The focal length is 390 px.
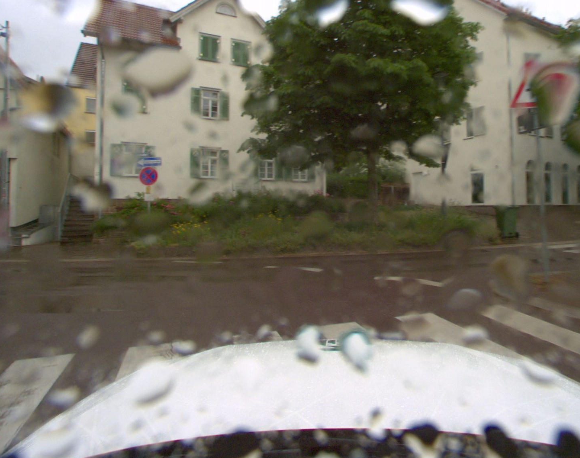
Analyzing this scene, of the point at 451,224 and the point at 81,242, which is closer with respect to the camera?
the point at 451,224

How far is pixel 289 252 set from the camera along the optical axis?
1119 cm

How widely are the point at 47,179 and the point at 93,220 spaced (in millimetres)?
6392

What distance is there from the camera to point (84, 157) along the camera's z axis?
2649 cm

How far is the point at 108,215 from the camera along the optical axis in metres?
15.3

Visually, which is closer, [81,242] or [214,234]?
[214,234]

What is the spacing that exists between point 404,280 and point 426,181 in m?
19.4

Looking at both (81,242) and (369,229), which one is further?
(81,242)

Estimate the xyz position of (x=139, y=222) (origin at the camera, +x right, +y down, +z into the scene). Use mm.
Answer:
(-5368, -304, 14827)

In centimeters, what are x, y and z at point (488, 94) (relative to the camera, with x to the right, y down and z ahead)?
(318, -212, 579)

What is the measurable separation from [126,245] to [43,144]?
29.2 feet

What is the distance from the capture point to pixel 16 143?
15.3 meters

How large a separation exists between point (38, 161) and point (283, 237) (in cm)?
1340

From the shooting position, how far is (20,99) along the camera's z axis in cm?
1543

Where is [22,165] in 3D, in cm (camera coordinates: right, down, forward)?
(-1027, -248, 1618)

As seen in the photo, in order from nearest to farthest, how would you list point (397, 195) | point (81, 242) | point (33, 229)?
point (81, 242) < point (33, 229) < point (397, 195)

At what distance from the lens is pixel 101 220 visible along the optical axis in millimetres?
15069

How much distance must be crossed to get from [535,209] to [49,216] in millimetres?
24309

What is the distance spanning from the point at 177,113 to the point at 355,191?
10711 mm

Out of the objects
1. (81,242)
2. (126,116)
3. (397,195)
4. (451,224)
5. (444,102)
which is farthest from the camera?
(397,195)

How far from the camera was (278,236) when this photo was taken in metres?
12.1

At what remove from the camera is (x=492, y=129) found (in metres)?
20.0

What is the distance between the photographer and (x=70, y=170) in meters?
26.2
